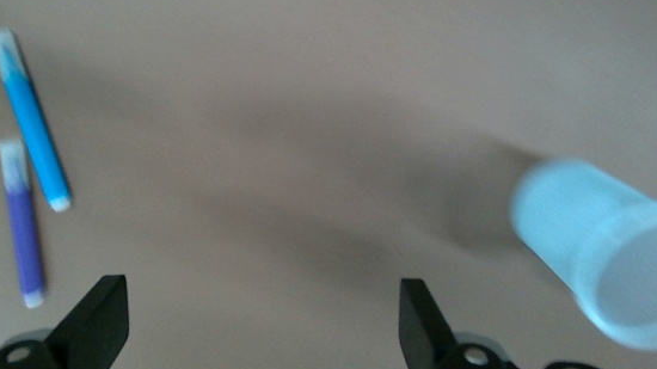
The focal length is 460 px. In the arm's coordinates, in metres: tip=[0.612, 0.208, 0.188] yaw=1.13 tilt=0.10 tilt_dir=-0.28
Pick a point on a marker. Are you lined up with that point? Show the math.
Marker: at (22, 94)
Going straight down, the gripper lands at: (277, 146)
Offset right in the picture ≈ -0.180 m
Offset up in the picture ≈ 0.043 m
Picture right, in the arm's axes = (cos(yaw), sin(yaw)) = (cos(1.13), sin(1.13)) = (0.427, 0.904)
Picture up, in the arm's axes = (-sin(yaw), cos(yaw)) = (-0.904, 0.427)
Move = offset right × picture right + offset up × picture up = -0.180 × (0.427, 0.904) + 0.043 × (-0.904, 0.427) = (-0.116, -0.144) m
New position = tip + move = (0.612, 0.208) + (-0.116, -0.144) = (0.496, 0.064) m
Length of the move = √((-0.116)² + (-0.144)²) = 0.185 m
Lined up (within 0.02 m)? 0.185 ≥ 0.02, so no
